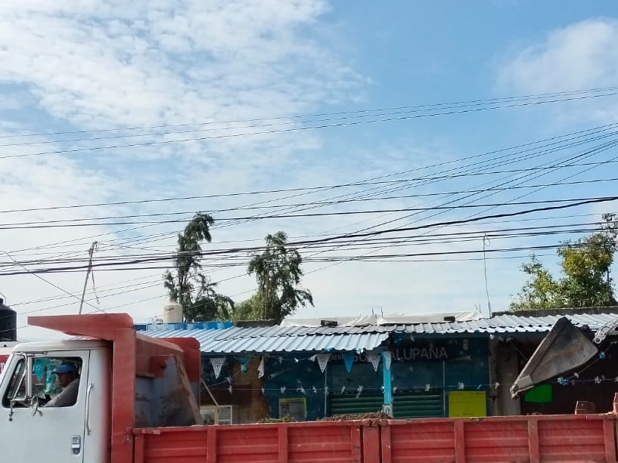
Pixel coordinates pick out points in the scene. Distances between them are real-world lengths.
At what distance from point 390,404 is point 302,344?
1.82 metres

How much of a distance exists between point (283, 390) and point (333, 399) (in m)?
0.99

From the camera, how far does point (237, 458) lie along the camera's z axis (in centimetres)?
805

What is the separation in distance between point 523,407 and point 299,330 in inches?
176

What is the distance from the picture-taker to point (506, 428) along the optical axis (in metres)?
7.87

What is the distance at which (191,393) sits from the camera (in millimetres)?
9902

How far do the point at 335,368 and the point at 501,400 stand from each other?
10.6 feet

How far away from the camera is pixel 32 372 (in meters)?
8.55

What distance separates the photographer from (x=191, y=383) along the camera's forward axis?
1001 centimetres

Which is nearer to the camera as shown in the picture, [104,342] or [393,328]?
[104,342]

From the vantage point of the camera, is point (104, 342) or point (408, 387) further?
point (408, 387)

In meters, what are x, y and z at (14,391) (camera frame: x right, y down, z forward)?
(-2.90, 1.61, 8.48)

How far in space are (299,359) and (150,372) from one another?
245 inches

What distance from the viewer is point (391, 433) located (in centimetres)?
793

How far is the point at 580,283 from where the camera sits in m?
27.9

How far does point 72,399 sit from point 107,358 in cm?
51

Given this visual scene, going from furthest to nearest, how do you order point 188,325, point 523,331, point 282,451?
point 188,325
point 523,331
point 282,451

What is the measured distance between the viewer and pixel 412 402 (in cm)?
1549

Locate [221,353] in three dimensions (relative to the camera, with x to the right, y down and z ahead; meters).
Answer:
(-1.44, 2.05, 13.97)

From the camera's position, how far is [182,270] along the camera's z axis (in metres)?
30.1

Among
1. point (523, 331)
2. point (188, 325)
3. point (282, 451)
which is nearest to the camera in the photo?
point (282, 451)

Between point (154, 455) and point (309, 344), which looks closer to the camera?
point (154, 455)

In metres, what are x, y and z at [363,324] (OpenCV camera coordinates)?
(1.08, 1.85, 16.40)
